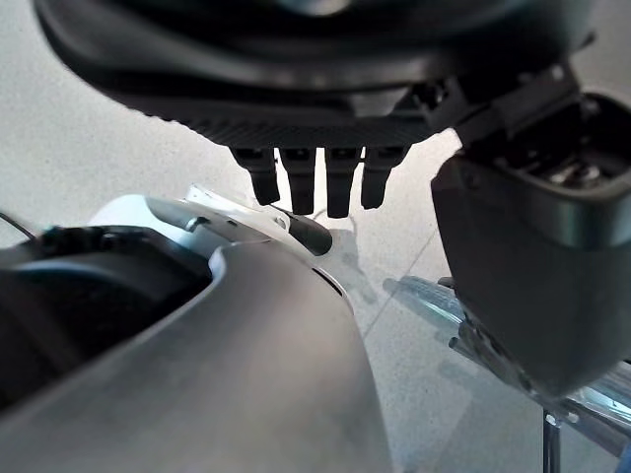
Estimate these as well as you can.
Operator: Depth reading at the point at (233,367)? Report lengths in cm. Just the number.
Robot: 10.0
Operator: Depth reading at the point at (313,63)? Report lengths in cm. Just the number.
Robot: 4.5
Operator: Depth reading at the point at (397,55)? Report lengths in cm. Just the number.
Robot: 4.3
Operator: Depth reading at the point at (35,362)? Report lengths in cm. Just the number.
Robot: 8.4
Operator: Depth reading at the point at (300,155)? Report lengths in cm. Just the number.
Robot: 11.6
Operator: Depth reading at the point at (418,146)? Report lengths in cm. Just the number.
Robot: 60.3
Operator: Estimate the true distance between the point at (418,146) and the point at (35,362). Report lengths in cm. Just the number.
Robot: 62.7
